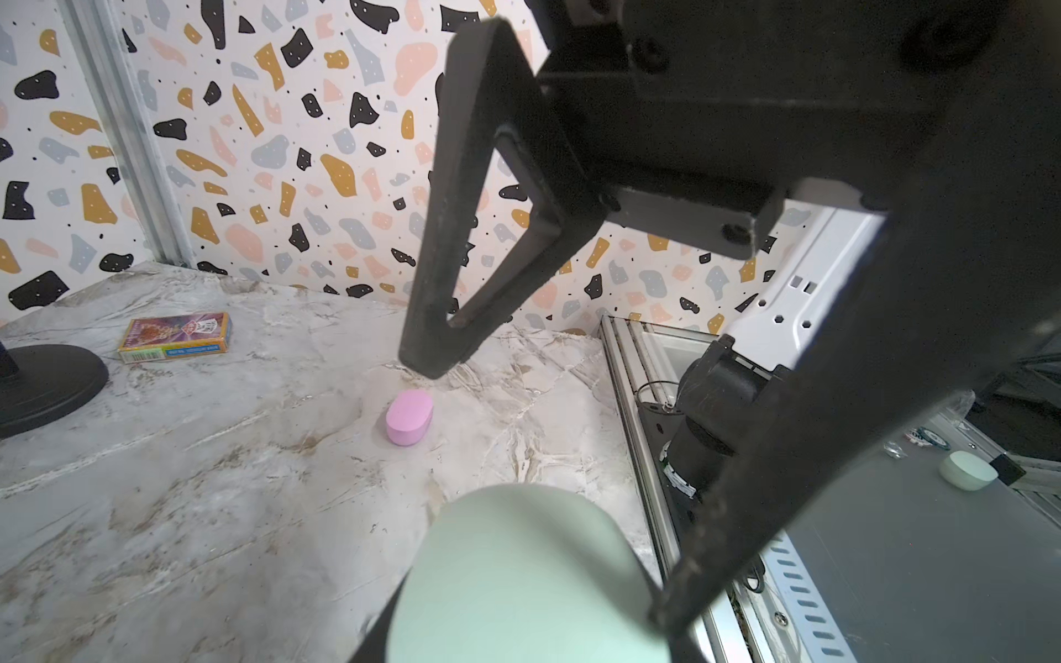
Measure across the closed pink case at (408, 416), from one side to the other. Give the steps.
Real size ~ 4.4 cm
Edges: (388, 408), (429, 425)
Apparent size = sqrt((429 - 388)**2 + (425 - 408)**2) = 44 px
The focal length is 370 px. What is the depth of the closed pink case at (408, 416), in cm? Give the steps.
Depth = focal length * real size / apparent size = 370 * 4.4 / 44 = 37.0 cm
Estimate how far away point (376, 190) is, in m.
0.574
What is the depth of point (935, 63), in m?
0.047
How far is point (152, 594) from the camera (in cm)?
24.7
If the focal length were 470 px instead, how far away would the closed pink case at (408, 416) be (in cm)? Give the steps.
Depth = focal length * real size / apparent size = 470 * 4.4 / 44 = 47.0 cm
